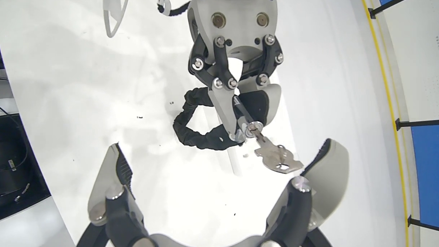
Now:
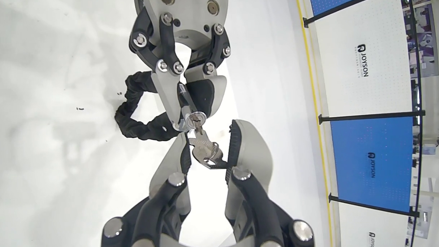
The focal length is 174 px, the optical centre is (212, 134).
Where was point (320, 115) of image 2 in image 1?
[398, 120]
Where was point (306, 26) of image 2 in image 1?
[372, 17]
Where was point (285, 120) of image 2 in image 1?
[350, 126]
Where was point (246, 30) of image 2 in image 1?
[300, 31]
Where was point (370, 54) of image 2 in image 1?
out of view
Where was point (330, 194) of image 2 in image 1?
[410, 217]
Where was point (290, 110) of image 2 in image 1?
[356, 114]
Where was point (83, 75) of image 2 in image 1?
[148, 90]
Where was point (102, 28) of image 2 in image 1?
[163, 49]
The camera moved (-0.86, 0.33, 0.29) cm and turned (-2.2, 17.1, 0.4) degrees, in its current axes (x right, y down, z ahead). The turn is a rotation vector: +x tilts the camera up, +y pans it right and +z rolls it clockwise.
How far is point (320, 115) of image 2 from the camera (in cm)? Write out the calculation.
Same point in image 1: (398, 120)
Lens distortion: too large to triangulate
Depth ≈ 269.9 cm
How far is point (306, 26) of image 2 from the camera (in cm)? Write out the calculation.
Same point in image 1: (372, 17)
Lens distortion: too large to triangulate
Depth ≈ 239.9 cm
